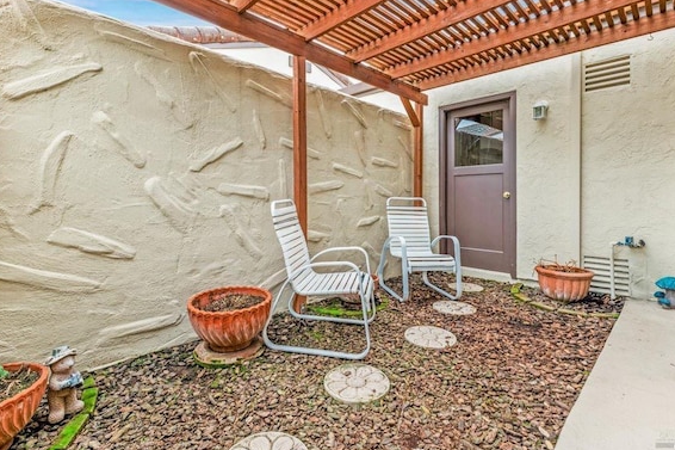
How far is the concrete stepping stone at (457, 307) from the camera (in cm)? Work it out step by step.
Edge pixels: (432, 305), (476, 311)
True span ≈ 38.9 cm
Span in pixels = sqrt((476 - 432)^2 + (311 - 305)^2) = 44 px
Focal length ≈ 340 px
Depth = focal length * true span / span in pixels = 340 * 38.9 / 44 = 300.6 cm
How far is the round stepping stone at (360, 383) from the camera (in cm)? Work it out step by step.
Edge pixels: (323, 385), (390, 381)
True span ≈ 35.7 cm
Span in pixels = sqrt((390 - 323)^2 + (385 - 381)^2) = 67 px
Depth = focal length * true span / span in pixels = 340 * 35.7 / 67 = 181.2 cm
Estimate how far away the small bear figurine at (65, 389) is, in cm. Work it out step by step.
Edge pixels: (61, 346), (63, 420)
True span ≈ 33.9 cm
Span in pixels = sqrt((63 - 61)^2 + (420 - 346)^2) = 74 px
Depth = focal length * true span / span in pixels = 340 * 33.9 / 74 = 155.8 cm
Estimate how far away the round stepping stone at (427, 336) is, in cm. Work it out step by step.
Edge pixels: (404, 335), (457, 341)
True span ≈ 37.7 cm
Span in pixels = sqrt((457 - 404)^2 + (341 - 335)^2) = 53 px
Depth = focal length * true span / span in pixels = 340 * 37.7 / 53 = 241.8 cm
